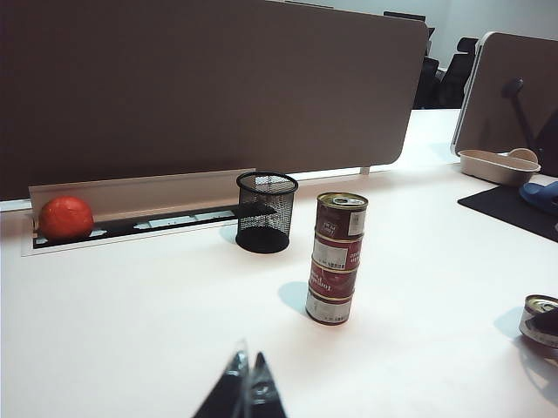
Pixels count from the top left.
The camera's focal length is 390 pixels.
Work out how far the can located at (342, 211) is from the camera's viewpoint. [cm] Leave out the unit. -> 39.6
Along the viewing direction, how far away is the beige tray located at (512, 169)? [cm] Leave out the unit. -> 94.9
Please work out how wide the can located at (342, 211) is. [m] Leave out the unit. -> 0.049
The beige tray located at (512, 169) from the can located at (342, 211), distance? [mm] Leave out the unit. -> 741
